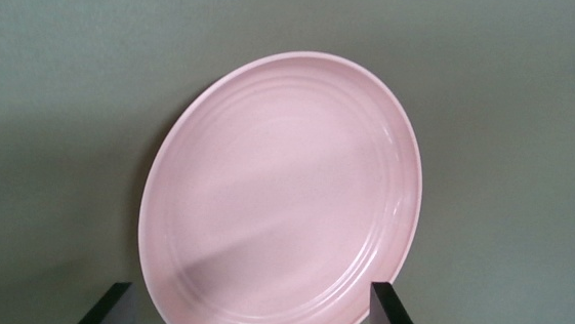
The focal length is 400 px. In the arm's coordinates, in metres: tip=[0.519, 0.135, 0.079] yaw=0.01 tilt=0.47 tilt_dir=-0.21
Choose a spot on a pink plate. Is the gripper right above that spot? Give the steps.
Pink plate: pixel (281, 208)
Spot straight below the gripper: (200, 225)
Offset right in the picture ≈ 0.054 m
Offset up in the picture ≈ -0.001 m
Picture right, in the arm's axes = (cos(yaw), sin(yaw)) = (cos(0.01), sin(0.01)) = (1.000, 0.010)
Picture up, in the arm's axes = (-sin(yaw), cos(yaw)) = (-0.010, 1.000)
Move = offset right × picture right + offset up × picture up = 0.054 × (1.000, 0.010) + (-0.001) × (-0.010, 1.000) = (0.054, 0.000) m
Goal = tip + move = (0.519, 0.135) + (0.054, 0.000) = (0.573, 0.135) m
Length of the move = √(0.054² + 0.000²) = 0.054 m
Lined up (within 0.02 m)? 0.054 ≥ 0.02, so no
